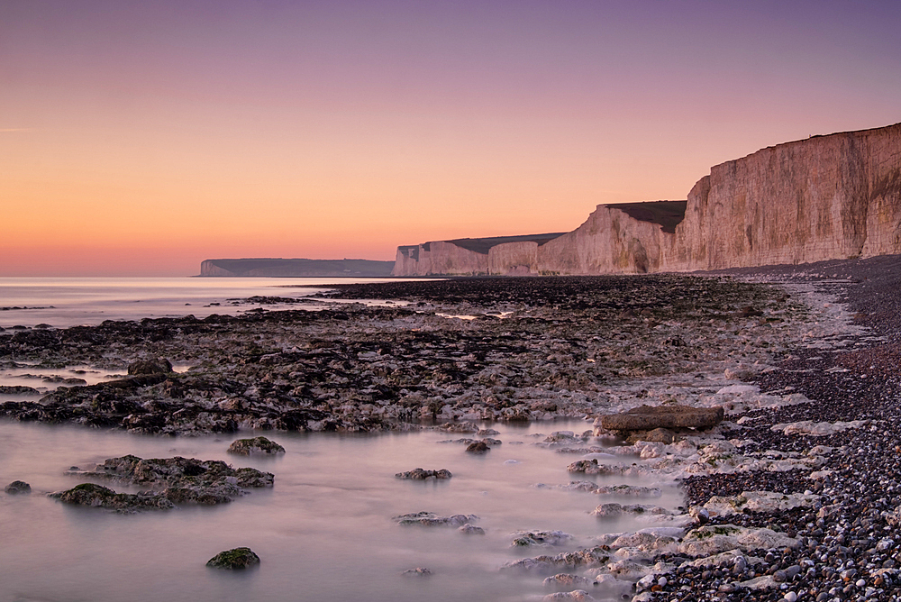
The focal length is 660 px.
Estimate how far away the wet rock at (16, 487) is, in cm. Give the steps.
Edge pixels: (4, 488), (30, 486)
Real size ≈ 24.5 cm
Apparent size = √((30 − 4)² + (488 − 486)²) = 26 px
Distance = focal length × real size ÷ apparent size = 660 × 24.5 ÷ 26 = 621.9 cm
